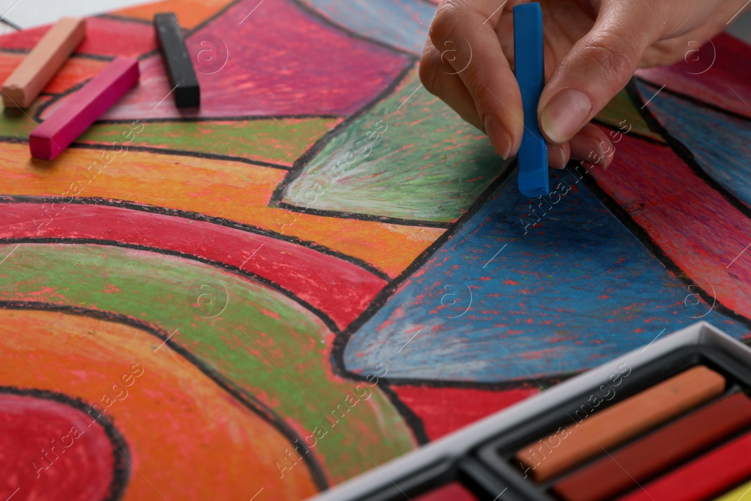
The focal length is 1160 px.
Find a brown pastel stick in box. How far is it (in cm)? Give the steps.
Location: (619, 422)
Edges: (524, 467), (720, 375)
Apparent size = √((720 - 524)² + (467 - 375)²) = 217 px
True size ≈ 5.9 cm
Distance = focal length × true size / apparent size = 1160 × 5.9 / 217 = 31.5 cm
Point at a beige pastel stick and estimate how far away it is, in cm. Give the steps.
Location: (42, 62)
Edges: (5, 105), (80, 18)
Apparent size = √((80 - 5)² + (105 - 18)²) = 115 px
True size ≈ 4.5 cm
Distance = focal length × true size / apparent size = 1160 × 4.5 / 115 = 45.4 cm
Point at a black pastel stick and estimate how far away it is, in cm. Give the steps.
Location: (178, 61)
Edges: (162, 13), (192, 107)
Apparent size = √((192 - 162)² + (107 - 13)²) = 99 px
True size ≈ 3.9 cm
Distance = focal length × true size / apparent size = 1160 × 3.9 / 99 = 45.7 cm
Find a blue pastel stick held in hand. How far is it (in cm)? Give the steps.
Location: (530, 97)
Edges: (527, 3), (534, 195)
Apparent size = √((534 - 527)² + (195 - 3)²) = 192 px
True size ≈ 6.6 cm
Distance = focal length × true size / apparent size = 1160 × 6.6 / 192 = 39.9 cm
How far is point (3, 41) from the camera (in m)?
0.480
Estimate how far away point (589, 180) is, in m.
0.416
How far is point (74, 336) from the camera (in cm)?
35.5
